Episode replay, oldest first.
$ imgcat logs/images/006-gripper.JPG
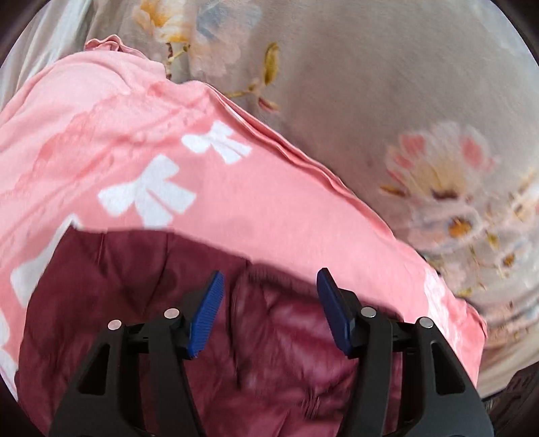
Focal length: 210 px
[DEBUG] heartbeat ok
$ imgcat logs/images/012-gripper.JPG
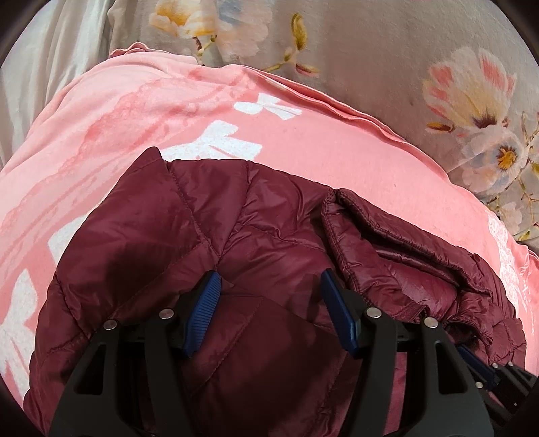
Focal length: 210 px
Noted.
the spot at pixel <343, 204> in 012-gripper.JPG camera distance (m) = 0.153
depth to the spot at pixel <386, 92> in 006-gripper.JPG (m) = 0.207
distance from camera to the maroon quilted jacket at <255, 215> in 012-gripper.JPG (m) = 0.147
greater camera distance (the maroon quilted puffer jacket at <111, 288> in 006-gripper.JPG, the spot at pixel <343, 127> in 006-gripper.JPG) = spot at pixel <343, 127> in 006-gripper.JPG
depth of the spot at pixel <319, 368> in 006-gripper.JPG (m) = 0.174
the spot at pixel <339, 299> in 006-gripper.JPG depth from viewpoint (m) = 0.086
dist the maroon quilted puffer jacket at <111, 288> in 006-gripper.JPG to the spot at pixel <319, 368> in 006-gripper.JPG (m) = 0.214
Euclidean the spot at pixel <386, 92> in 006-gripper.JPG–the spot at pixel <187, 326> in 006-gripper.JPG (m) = 0.314
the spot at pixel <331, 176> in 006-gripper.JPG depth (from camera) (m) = 0.363
